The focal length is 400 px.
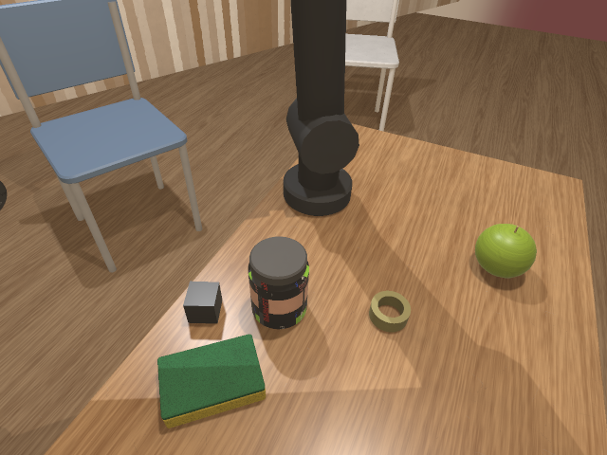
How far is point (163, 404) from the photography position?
15.32 inches

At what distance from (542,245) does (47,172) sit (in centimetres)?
221.0

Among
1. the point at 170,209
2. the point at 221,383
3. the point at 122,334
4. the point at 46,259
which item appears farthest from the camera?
the point at 170,209

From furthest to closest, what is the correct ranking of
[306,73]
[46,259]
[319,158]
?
[46,259] → [319,158] → [306,73]

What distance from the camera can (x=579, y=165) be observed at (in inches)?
87.47

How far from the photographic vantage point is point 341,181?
65.1 cm

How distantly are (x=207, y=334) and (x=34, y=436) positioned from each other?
40.22 inches

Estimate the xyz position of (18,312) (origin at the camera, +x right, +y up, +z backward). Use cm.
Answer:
(-101.4, -30.2, -141.9)

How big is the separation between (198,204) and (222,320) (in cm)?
146.0

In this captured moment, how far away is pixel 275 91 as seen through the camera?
2.790m

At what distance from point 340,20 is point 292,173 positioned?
256mm

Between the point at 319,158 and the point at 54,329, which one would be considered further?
the point at 54,329

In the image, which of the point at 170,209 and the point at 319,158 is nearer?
the point at 319,158

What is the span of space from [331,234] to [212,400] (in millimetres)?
300

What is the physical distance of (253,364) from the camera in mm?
422

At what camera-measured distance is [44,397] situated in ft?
3.949

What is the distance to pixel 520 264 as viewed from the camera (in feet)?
1.685

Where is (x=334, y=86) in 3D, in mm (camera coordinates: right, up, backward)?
(40, 183, -517)

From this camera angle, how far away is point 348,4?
2209mm

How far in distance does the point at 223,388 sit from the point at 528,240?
1.369ft

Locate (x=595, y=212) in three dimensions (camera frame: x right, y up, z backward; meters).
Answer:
(1.406, 0.071, -1.923)

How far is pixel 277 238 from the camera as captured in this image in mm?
461
